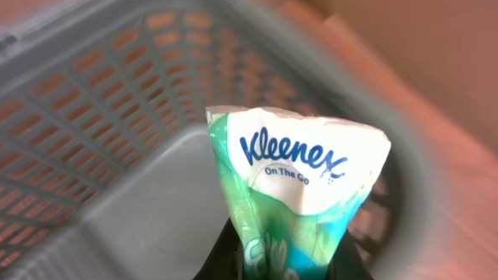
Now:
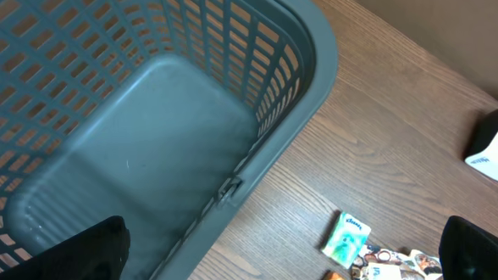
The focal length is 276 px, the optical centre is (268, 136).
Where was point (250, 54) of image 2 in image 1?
hidden
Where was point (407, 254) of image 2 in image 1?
out of view
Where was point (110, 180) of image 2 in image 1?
[119, 261]
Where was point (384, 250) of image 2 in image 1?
out of view
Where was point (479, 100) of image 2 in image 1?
out of view
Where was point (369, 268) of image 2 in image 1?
out of view
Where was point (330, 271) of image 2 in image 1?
out of view
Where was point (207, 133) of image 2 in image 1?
hidden
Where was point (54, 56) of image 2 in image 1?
[89, 127]
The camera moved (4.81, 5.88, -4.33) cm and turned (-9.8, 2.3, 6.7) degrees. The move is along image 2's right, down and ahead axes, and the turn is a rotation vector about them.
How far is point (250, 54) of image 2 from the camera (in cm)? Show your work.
In image 1: hidden, so can't triangulate
Estimated depth: about 32.1 cm
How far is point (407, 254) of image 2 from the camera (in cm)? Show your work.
In image 1: out of view, so can't triangulate
Estimated depth: about 47.1 cm
